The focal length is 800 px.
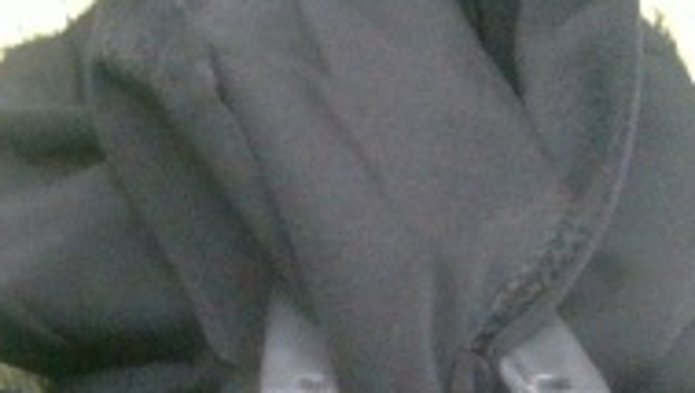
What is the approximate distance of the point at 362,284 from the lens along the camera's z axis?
0.289 ft

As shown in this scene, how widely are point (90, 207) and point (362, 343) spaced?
0.04 meters

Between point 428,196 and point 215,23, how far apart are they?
34 millimetres

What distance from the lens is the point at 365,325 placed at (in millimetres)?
86

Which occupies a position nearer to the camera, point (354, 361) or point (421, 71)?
point (354, 361)

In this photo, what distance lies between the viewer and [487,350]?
87mm

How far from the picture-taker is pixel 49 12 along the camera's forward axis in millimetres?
196

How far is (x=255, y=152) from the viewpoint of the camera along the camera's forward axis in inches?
3.74

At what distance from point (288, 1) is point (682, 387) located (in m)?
0.07

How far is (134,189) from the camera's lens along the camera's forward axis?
10.4cm

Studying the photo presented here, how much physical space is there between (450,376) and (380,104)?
35mm

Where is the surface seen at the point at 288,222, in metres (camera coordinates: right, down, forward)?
(-0.007, 0.003, 0.092)

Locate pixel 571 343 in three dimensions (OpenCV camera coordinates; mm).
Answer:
(25, 16, 87)

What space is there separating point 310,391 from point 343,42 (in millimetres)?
48

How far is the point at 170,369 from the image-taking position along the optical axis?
4.47 inches

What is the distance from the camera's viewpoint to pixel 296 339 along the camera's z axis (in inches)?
3.47

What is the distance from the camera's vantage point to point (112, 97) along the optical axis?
0.351 feet

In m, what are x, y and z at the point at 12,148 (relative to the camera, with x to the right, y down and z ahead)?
(-0.049, -0.007, 0.116)
